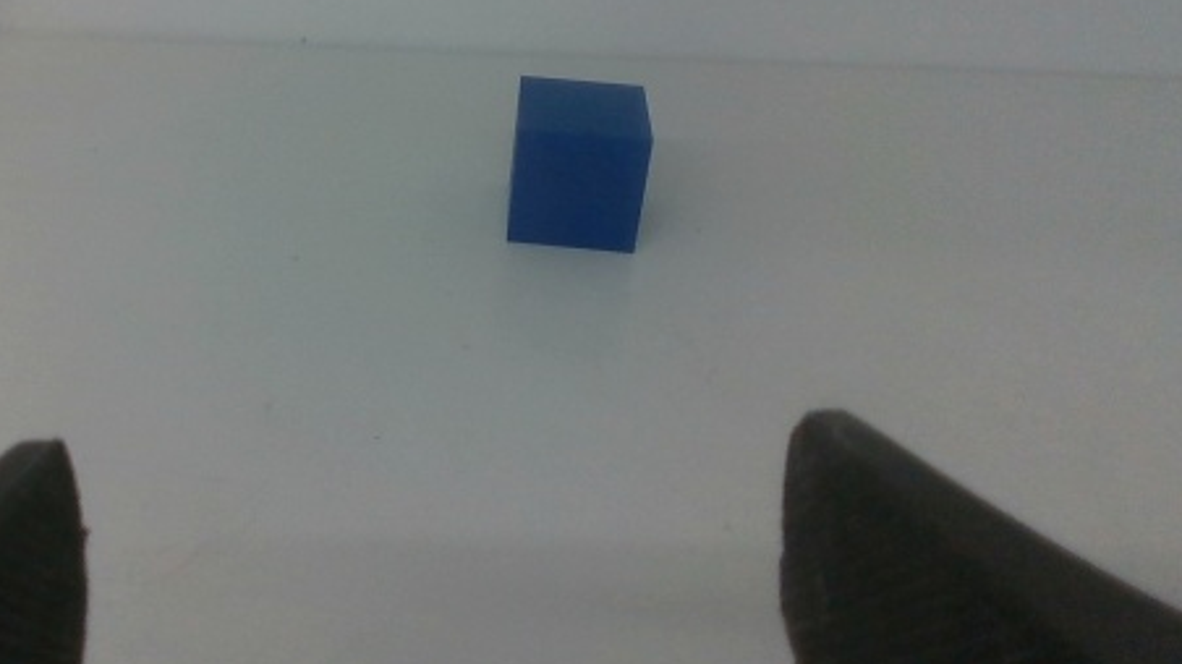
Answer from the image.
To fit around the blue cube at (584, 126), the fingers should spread 5 centimeters.
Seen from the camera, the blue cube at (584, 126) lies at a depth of 44 centimeters.
